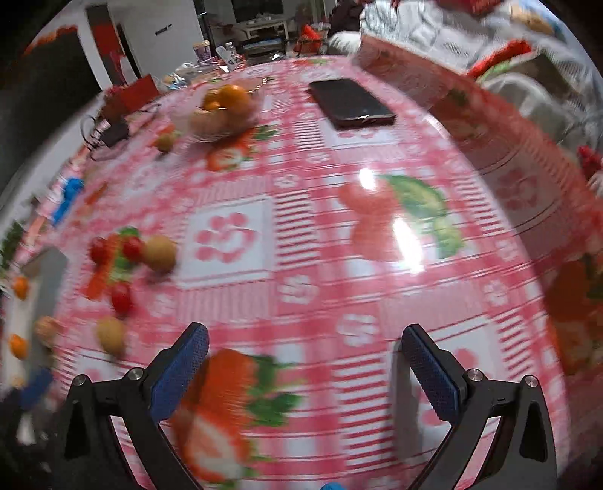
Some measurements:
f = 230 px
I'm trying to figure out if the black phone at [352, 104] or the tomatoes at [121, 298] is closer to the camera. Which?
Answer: That would be the tomatoes.
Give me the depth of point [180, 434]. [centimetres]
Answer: 9.0 centimetres, roughly.
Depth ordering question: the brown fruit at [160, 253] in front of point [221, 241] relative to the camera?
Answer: Yes.
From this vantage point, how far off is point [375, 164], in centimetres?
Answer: Estimated at 17.7 centimetres.
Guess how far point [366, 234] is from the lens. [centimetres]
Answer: Maybe 14.3 centimetres.
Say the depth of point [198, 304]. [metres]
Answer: It's 0.131 metres away.
